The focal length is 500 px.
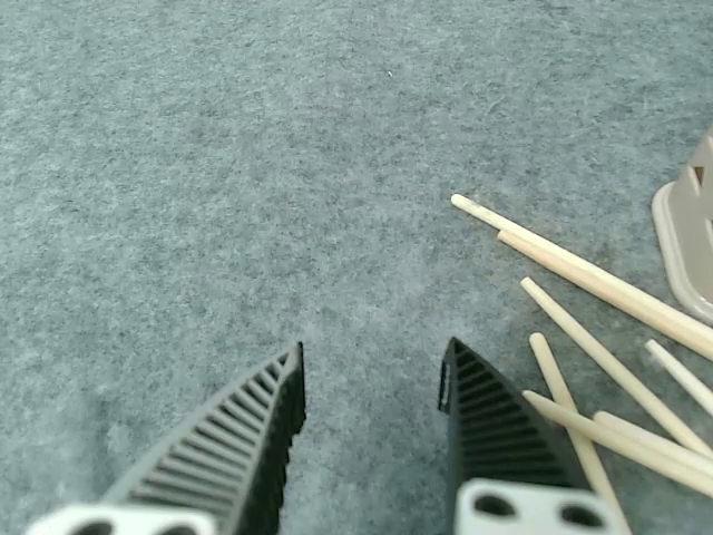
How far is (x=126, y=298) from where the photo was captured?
0.20m

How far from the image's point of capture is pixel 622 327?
0.18m

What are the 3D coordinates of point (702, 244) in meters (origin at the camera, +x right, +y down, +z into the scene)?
(0.120, -0.012, 0.175)

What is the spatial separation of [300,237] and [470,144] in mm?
88

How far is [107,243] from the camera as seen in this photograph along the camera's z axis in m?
0.21

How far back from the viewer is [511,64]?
0.25 m

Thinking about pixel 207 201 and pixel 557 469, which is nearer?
pixel 557 469

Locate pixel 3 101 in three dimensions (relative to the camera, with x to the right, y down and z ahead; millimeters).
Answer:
(-187, -94, 268)

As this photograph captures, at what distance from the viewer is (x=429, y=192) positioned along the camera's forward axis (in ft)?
0.70

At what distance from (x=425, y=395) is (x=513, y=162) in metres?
0.11

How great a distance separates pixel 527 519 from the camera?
7.2cm

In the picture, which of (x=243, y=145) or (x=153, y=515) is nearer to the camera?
(x=153, y=515)

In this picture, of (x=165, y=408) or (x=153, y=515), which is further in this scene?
(x=165, y=408)

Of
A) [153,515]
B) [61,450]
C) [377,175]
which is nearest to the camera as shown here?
[153,515]

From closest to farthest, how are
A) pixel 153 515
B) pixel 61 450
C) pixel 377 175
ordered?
pixel 153 515 < pixel 61 450 < pixel 377 175

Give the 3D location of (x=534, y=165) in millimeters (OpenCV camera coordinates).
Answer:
(77, -49, 216)

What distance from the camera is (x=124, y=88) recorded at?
0.26 meters

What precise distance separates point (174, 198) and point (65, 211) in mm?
50

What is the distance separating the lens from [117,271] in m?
0.21

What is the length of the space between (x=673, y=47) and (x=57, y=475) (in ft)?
1.04

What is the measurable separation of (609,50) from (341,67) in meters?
0.13

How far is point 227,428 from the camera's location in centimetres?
9.7

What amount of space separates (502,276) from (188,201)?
0.14 metres
